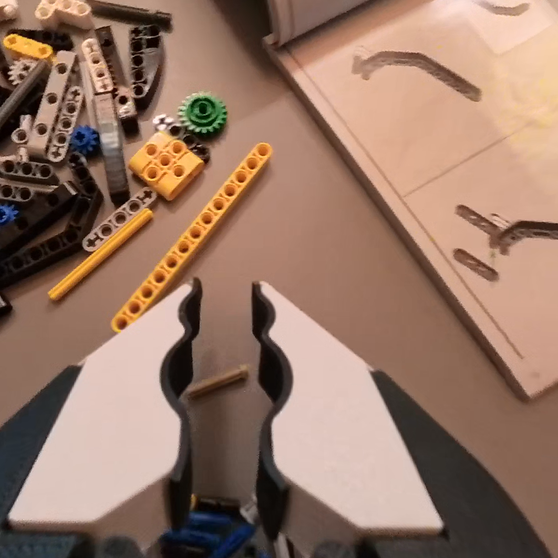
camera-to-open instruction booklet at [488, 173] minus camera-to-small tan pin at [217, 380]?
1) 41 millimeters
2) 28 millimeters
=> 1
Based on this photo, what's the distance between the open instruction booklet at [488, 173] and the long yellow beam at [194, 236]?
1) 74 millimeters
2) 131 millimeters
=> 2
300 millimeters: is the long yellow beam at [194, 236] farther than that from the camera?
1) Yes
2) No
=> 2
Point [128, 206] — depth?
1) 100 millimeters
2) 180 millimeters
=> 2
How far off is point [438, 395] from whoever took this picture?
1) 836 millimeters
2) 1835 millimeters
3) 381 millimeters
4) 173 millimeters
=> 4
